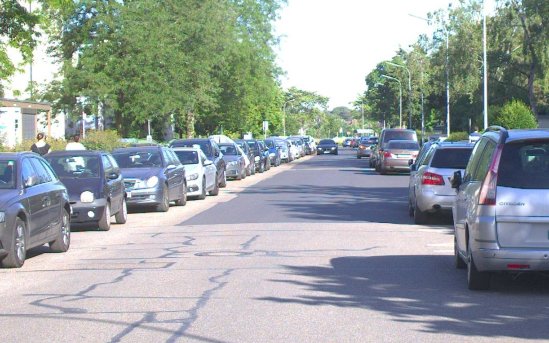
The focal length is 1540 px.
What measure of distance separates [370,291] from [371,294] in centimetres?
34

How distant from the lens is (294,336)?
1165cm

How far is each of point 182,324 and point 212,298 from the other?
1.94 m

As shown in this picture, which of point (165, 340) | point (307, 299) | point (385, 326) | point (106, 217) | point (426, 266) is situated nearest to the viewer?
point (165, 340)

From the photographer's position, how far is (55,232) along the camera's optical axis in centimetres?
2035

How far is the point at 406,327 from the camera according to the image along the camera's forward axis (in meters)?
12.4

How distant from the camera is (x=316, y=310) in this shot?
1352cm

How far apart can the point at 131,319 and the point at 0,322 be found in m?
1.10

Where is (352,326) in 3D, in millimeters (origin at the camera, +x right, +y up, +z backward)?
(628, -1232, -12335)

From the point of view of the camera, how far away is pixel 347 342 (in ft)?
37.2

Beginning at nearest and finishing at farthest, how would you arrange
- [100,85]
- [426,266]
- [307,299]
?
[307,299] → [426,266] → [100,85]

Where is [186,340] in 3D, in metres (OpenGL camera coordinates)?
(-0.66, -1.27, -11.59)

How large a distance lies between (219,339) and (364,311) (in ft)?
7.42

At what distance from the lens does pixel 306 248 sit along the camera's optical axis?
69.9ft

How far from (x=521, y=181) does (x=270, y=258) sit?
18.1ft

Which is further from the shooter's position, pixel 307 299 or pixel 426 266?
pixel 426 266

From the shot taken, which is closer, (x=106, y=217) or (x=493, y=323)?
(x=493, y=323)

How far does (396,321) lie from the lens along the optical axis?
12.6m

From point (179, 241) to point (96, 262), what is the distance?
12.2 feet

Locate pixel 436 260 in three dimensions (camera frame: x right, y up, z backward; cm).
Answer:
(202, -111, -1919)

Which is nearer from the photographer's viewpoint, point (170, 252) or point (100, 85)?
point (170, 252)

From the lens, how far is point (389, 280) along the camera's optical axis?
53.7ft

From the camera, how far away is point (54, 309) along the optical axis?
1384cm
